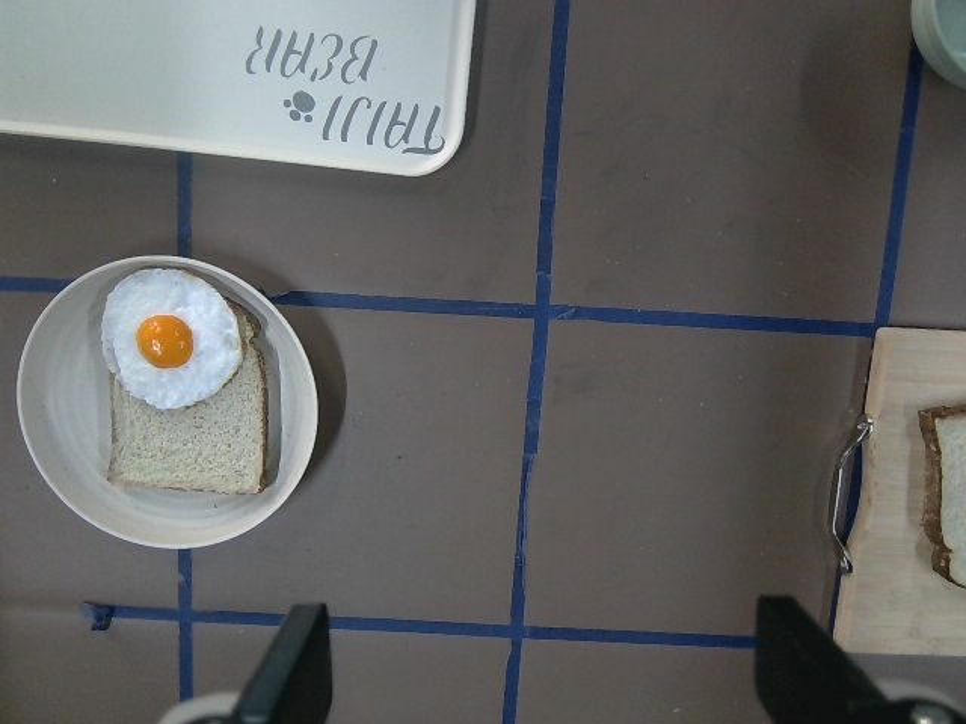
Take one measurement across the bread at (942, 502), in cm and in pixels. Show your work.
Actual size ≈ 12.2 cm
Edge pixels: (942, 408), (942, 575)
Size in pixels = 575 - 408 = 167 px
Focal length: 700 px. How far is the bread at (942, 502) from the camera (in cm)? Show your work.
Depth = focal length * actual size / size in pixels = 700 * 12.2 / 167 = 51.1 cm
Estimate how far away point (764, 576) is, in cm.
51.5
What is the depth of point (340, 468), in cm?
49.9
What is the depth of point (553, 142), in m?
0.466
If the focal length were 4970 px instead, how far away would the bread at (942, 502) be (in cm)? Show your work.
Depth = focal length * actual size / size in pixels = 4970 * 12.2 / 167 = 363.1 cm
